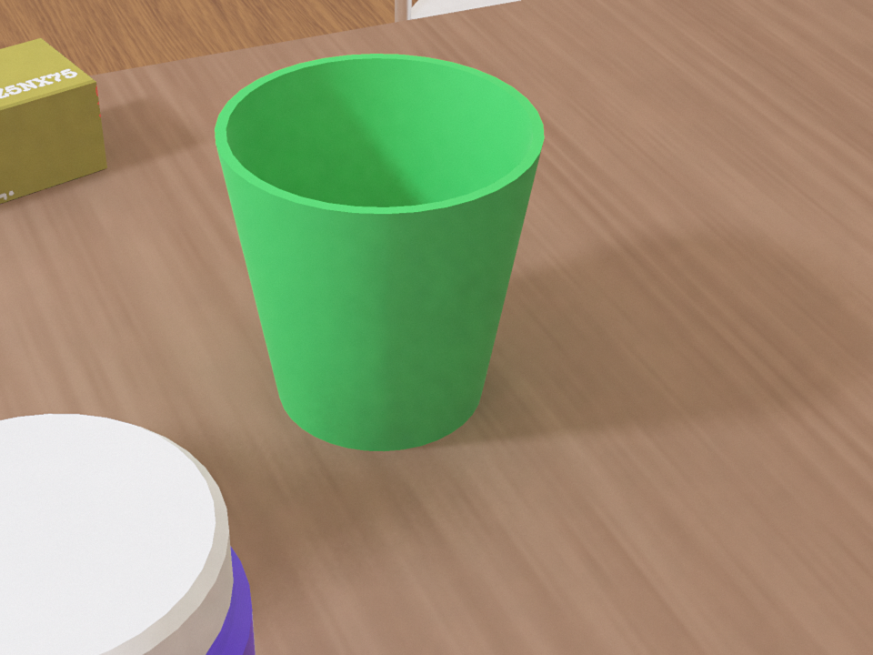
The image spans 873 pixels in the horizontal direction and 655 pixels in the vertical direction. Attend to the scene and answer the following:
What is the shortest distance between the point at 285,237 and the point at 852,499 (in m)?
0.17

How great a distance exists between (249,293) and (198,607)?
0.27 metres

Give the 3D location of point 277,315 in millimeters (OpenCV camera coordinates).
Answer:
(-43, -3, 405)

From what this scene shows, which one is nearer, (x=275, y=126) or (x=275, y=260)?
(x=275, y=260)

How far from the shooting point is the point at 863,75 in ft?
2.05

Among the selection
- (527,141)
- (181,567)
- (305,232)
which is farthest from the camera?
(527,141)

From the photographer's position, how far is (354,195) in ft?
1.48

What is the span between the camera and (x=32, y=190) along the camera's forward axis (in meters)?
0.54

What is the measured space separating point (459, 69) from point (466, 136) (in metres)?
0.02

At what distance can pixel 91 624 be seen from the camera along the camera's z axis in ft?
0.71

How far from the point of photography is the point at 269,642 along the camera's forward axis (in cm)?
36.9

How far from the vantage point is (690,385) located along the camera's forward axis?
1.492 feet

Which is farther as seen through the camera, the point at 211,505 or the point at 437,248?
the point at 437,248

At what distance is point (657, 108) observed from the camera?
598 mm

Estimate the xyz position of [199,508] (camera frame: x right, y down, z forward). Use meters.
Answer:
(-0.037, 0.029, 0.236)

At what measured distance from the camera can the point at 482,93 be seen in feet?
1.40

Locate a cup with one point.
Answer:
(379, 278)

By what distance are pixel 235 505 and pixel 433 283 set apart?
3.31 inches
